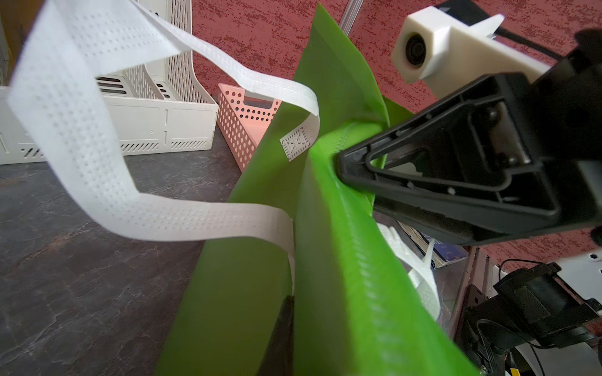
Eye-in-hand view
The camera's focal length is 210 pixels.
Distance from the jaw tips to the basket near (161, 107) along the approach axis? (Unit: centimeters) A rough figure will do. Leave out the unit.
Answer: 27
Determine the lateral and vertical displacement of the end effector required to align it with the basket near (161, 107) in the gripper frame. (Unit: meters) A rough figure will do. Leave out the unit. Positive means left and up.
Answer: (0.20, 0.04)
